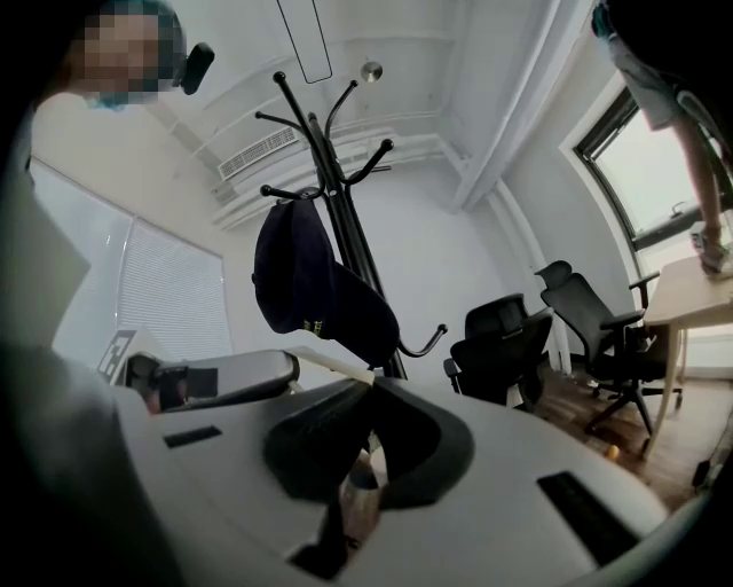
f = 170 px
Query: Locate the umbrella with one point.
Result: Can't see any umbrella.
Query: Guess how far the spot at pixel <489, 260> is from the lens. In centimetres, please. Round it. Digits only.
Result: 161
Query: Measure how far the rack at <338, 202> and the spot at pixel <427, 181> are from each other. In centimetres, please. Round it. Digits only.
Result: 212
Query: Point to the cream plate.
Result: Not in frame.
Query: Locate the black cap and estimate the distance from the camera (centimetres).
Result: <315, 291>, 18 centimeters
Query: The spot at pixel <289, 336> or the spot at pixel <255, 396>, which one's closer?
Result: spot at pixel <255, 396>
